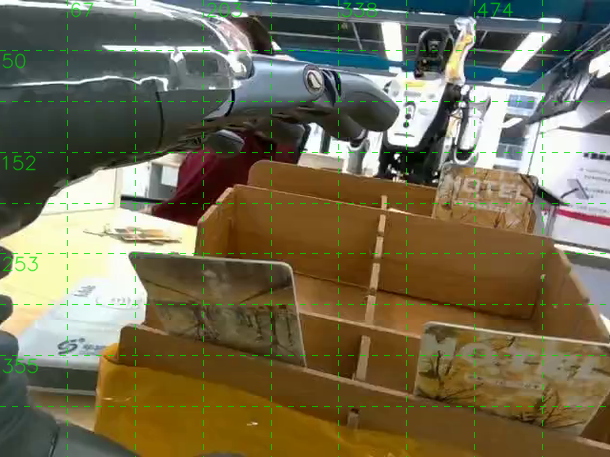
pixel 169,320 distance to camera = 6 inches
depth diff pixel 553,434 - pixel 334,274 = -5 inches
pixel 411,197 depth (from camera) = 10 inches
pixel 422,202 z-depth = 10 inches
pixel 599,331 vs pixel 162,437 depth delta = 1 inch
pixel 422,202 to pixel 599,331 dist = 5 inches
